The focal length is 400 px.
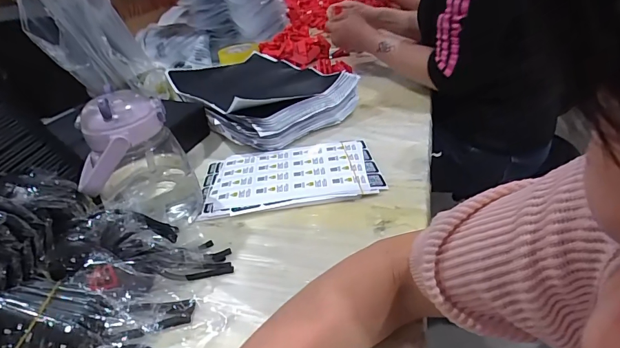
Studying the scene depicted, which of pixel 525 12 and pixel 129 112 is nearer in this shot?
pixel 129 112

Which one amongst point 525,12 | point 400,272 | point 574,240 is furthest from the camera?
point 525,12

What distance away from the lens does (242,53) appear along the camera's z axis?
1.049 metres

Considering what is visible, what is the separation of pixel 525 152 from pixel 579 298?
60.3 centimetres

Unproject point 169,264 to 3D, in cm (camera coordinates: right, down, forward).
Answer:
(-15.5, 9.9, 43.7)

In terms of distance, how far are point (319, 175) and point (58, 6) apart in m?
0.535

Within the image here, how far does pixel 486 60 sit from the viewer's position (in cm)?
71.5

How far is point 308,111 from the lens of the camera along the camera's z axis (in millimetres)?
674

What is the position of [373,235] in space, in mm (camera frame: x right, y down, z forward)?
(74, 72, 467)

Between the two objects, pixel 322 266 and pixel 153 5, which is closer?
pixel 322 266

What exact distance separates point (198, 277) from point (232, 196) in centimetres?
13.9

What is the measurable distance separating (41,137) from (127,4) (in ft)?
2.883

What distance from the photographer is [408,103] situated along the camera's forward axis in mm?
749

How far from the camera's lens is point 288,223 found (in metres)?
0.502

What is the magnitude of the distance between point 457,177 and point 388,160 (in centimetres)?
34.8

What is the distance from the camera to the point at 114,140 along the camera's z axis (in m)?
0.431

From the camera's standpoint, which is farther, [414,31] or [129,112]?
[414,31]

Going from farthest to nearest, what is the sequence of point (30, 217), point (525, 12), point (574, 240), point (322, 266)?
point (525, 12) → point (322, 266) → point (30, 217) → point (574, 240)

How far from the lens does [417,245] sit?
324 mm

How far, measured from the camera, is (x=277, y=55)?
979 mm

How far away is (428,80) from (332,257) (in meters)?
0.451

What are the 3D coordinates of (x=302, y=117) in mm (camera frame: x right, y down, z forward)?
(-12, -94, 668)

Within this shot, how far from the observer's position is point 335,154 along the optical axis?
60.4cm
